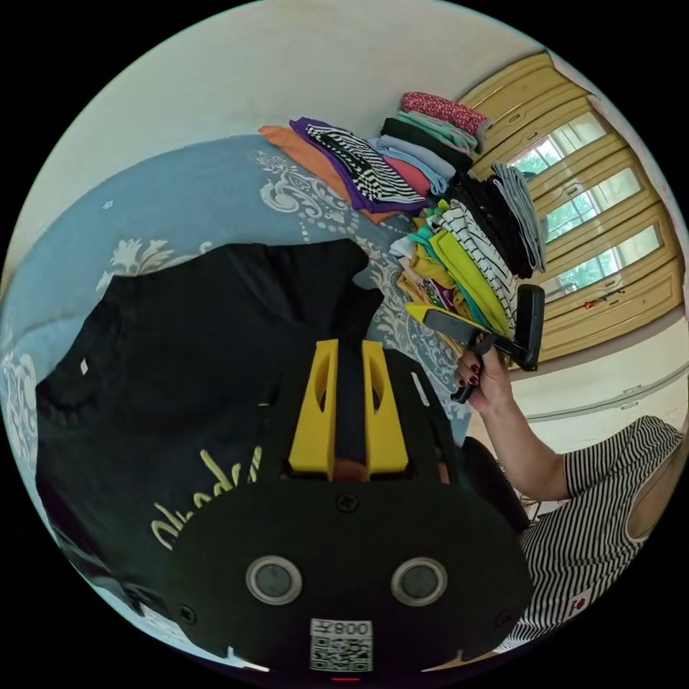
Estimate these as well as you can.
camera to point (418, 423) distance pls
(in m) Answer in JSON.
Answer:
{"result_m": 0.074}
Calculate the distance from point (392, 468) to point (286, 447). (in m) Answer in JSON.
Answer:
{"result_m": 0.038}
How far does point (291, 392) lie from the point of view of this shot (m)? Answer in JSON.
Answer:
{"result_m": 0.085}
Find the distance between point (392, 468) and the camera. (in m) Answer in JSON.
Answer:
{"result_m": 0.061}
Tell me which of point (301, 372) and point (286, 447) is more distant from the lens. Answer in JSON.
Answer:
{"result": "point (301, 372)"}
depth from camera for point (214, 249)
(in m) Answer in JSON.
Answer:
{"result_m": 0.273}
